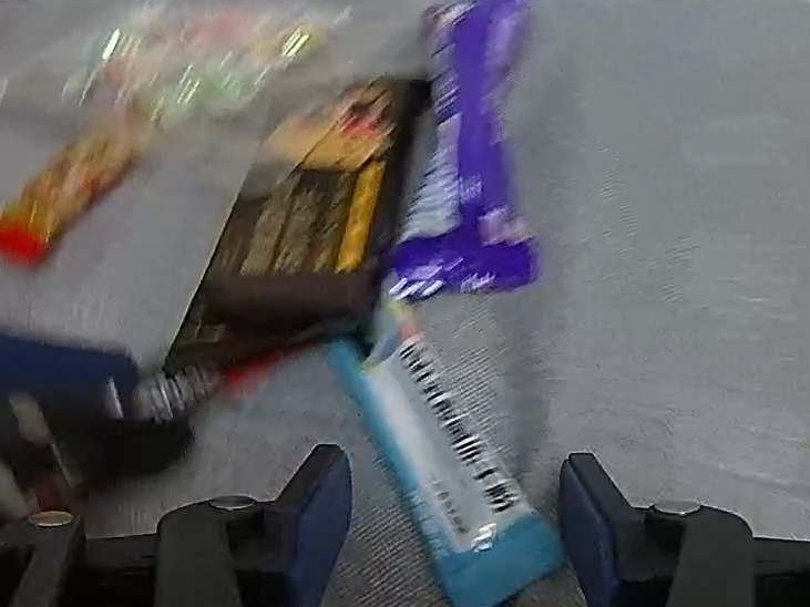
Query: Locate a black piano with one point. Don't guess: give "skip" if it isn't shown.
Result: skip
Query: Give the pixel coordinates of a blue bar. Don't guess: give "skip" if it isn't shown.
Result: column 445, row 469
